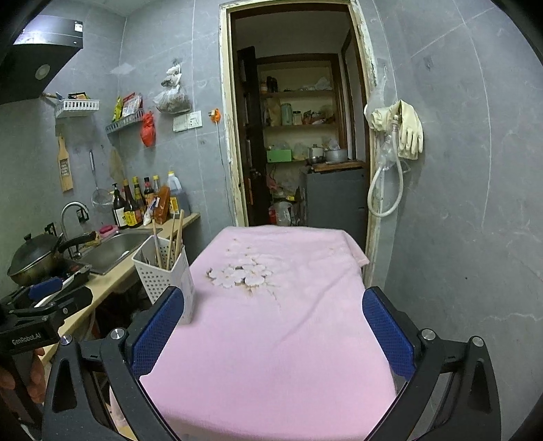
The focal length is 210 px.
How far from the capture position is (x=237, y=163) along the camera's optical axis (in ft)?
3.369

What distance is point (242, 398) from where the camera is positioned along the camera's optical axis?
0.751 ft

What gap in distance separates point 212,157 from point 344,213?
91.2 cm

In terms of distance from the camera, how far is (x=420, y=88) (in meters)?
0.549

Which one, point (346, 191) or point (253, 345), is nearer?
point (253, 345)

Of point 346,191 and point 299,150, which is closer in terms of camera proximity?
point 346,191

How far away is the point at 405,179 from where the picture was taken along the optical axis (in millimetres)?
834

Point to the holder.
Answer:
(166, 274)

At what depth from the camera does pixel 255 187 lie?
184.0 cm

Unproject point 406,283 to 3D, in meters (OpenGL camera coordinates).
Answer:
(0.633, -0.290, -0.817)

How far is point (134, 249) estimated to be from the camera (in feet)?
2.338

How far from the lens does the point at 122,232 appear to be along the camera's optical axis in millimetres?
950

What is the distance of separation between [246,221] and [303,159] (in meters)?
1.265

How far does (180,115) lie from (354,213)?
122.9 cm

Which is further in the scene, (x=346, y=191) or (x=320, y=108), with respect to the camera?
(x=320, y=108)

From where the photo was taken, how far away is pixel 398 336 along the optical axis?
0.066 meters

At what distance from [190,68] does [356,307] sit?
123.8 cm

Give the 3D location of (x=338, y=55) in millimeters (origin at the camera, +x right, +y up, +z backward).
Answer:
(690, 1724, -1643)
